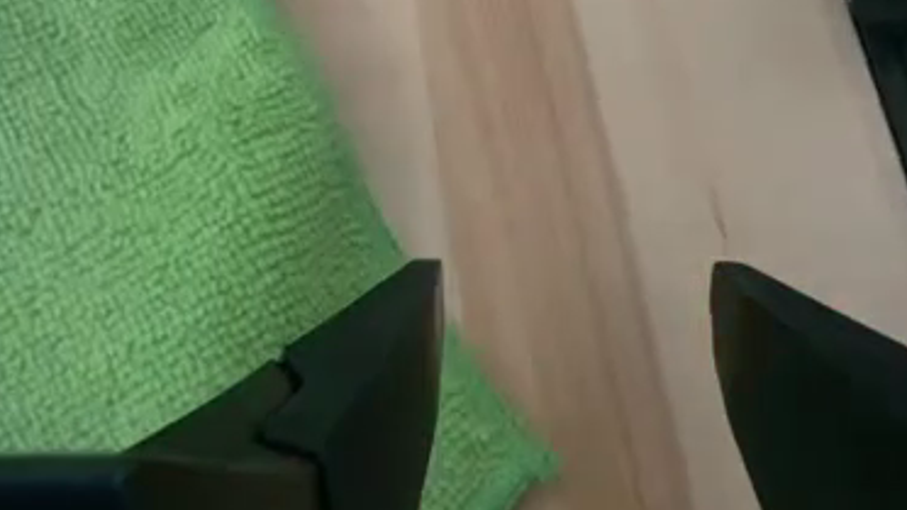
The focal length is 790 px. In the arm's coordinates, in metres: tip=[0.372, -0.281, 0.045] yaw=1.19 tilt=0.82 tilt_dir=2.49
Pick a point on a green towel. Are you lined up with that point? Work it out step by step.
Green towel: at (47, 211)
Spot straight below the gripper: (520, 337)
Error right in the image ≈ -0.078 m
Error up in the image ≈ 0.016 m
Image right, in the arm's axes = (cos(yaw), sin(yaw)) = (cos(1.19), sin(1.19)) = (0.372, 0.928)
Image up, in the arm's axes = (-sin(yaw), cos(yaw)) = (-0.928, 0.372)
Move = error right × image right + error up × image up = -0.078 × (0.372, 0.928) + 0.016 × (-0.928, 0.372) = (-0.044, -0.066) m
Goal = tip + move = (0.372, -0.281) + (-0.044, -0.066) = (0.328, -0.347) m
Length of the move = √((-0.044)² + (-0.066)²) = 0.079 m
Lined up (within 0.02 m)? 0.079 ≥ 0.02, so no
